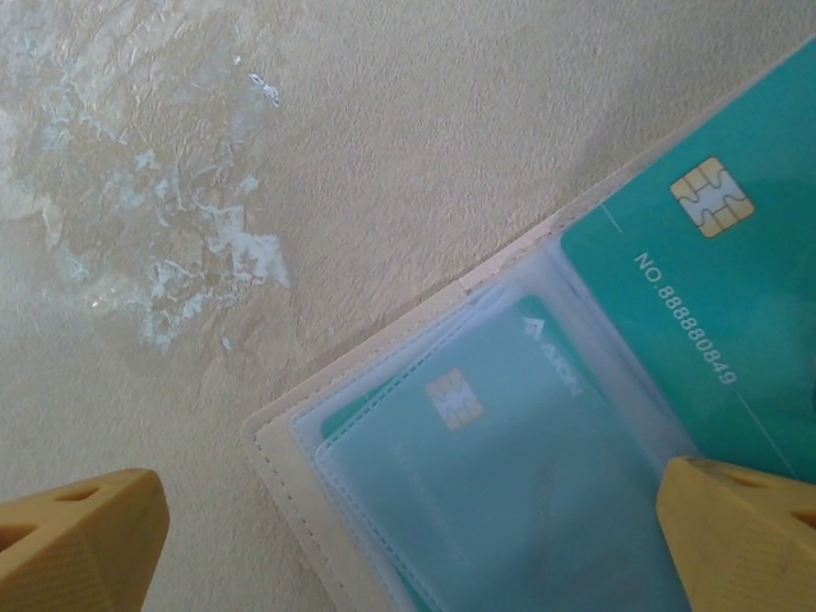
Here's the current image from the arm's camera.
[request] Tell me the sideways offset of the teal credit card at column 502, row 485 relative to the end effector. Use meters.
[reply] About 0.019 m right.
[request] Report the teal credit card at column 502, row 485's offset above or below the gripper's aim line in the tool frame. Use meters.
[reply] Looks like 0.003 m down.
[request] I want to know how far the teal credit card at column 502, row 485 is from the camera. Use meters.
[reply] I'd say 0.098 m.
